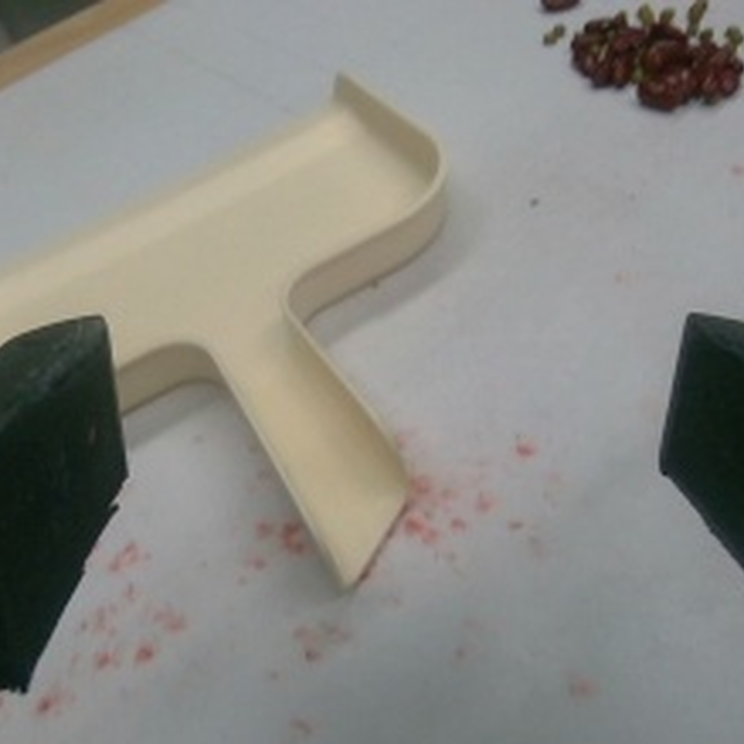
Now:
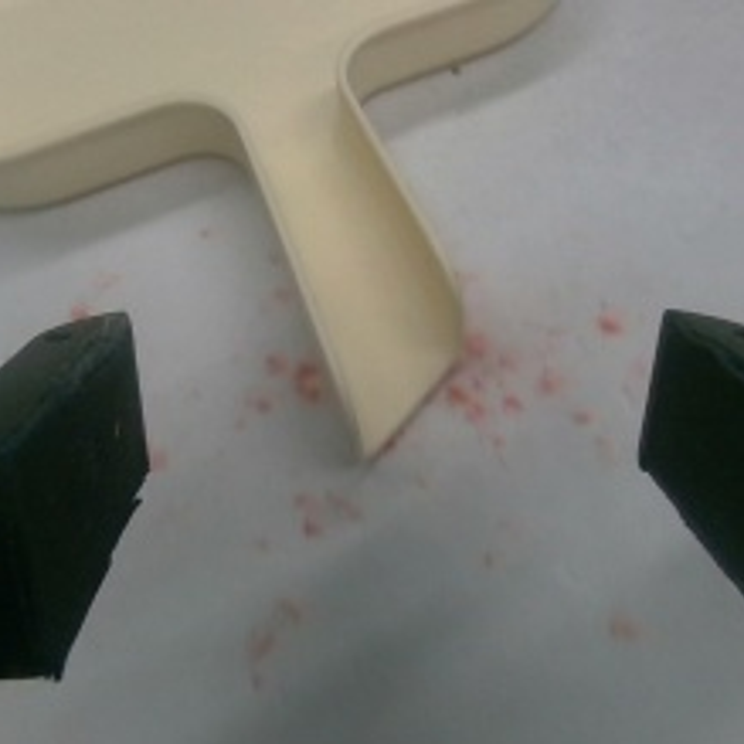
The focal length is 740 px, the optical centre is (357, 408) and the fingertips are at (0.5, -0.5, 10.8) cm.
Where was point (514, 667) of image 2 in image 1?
[497, 739]
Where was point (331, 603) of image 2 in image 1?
[336, 714]
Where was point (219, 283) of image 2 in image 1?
[212, 474]
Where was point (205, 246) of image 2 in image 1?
[199, 448]
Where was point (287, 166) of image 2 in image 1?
[253, 376]
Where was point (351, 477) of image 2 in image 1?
[338, 606]
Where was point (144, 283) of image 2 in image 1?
[153, 484]
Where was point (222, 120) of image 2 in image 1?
[200, 352]
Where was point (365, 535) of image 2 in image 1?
[356, 651]
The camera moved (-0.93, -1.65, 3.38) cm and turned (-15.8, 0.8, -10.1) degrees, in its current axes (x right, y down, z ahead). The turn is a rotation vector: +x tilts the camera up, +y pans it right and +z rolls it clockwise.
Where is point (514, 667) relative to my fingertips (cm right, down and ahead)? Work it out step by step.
Match in image 1: (497, 739)
Lens distortion: small
With the camera's turn undone = (497, 739) rotated by (15.8, -0.8, 10.1) degrees = (437, 533)
Shift in y = 533 - 667 = -134 px
Pixels from centre = 533 - 408 = 125 px
Depth = (focal length · move down - pixels from centre · move ahead) / shift = (740 · (-1.65) - 125 · 3.38) / (-134) = (-1221 - 422.5) / (-134) = -1643.5 / (-134) = 12.3 cm
Right of the camera = (x - centre x) · depth / focal length = (514 - 357) · 12.3 / 740 = 2.6 cm
Down from the camera = (y - centre y) · depth / focal length = (667 - 408) · 12.3 / 740 = 4.3 cm
Offset = (right, down, depth) - fingertips = (2.6, 4.3, 12.3) - (0.5, -0.5, 10.8) = (2.1, 4.8, 1.5) cm
Is that point where the fingertips would close? no
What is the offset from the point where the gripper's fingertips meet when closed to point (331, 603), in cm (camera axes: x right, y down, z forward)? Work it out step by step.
Match in image 1: (336, 714)
Lens distortion: small
With the camera's turn undone = (336, 714) rotated by (15.8, -0.8, 10.1) degrees = (295, 487)
Shift in y = 487 - 603 = -116 px
Pixels from centre = 487 - 408 = 79 px
Depth = (focal length · move down - pixels from centre · move ahead) / shift = (740 · (-1.65) - 79 · 3.38) / (-116) = (-1221 - 267.02) / (-116) = -1488.02 / (-116) = 12.8 cm
Right of the camera = (x - centre x) · depth / focal length = (331 - 357) · 12.8 / 740 = -0.4 cm
Down from the camera = (y - centre y) · depth / focal length = (603 - 408) · 12.8 / 740 = 3.4 cm
Offset = (right, down, depth) - fingertips = (-0.4, 3.4, 12.8) - (0.5, -0.5, 10.8) = (-0.9, 3.9, 2.0) cm
Is that point where the fingertips would close? no
